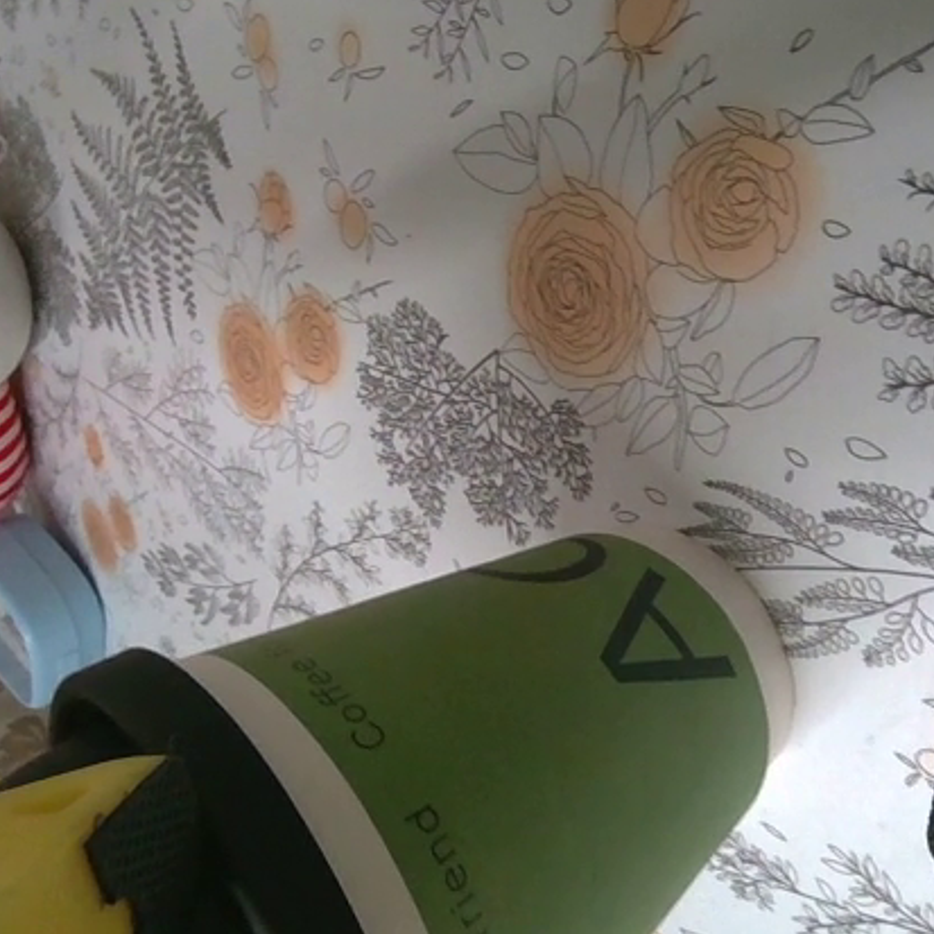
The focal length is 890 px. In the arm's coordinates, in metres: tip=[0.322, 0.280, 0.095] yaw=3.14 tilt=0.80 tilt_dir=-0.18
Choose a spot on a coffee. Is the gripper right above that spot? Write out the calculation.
Coffee: pixel (503, 749)
Where the gripper would land: (908, 553)
Offset right in the image ~ -0.021 m
Offset up in the image ~ -0.011 m
Image right, in the arm's axes = (cos(yaw), sin(yaw)) = (cos(3.14), sin(3.14)) = (-1.000, 0.002)
Image up, in the arm's axes = (-sin(yaw), cos(yaw)) = (-0.002, -1.000)
Move = offset right * image right + offset up * image up = -0.021 * (-1.000, 0.002) + (-0.011) * (-0.002, -1.000) = (0.021, 0.011) m
Target = tip + move = (0.322, 0.280) + (0.021, 0.011) = (0.343, 0.291) m
Distance to move = sqrt(0.021**2 + 0.011**2) = 0.024 m
Lined up (within 0.02 m)? 0.024 >= 0.02, so no
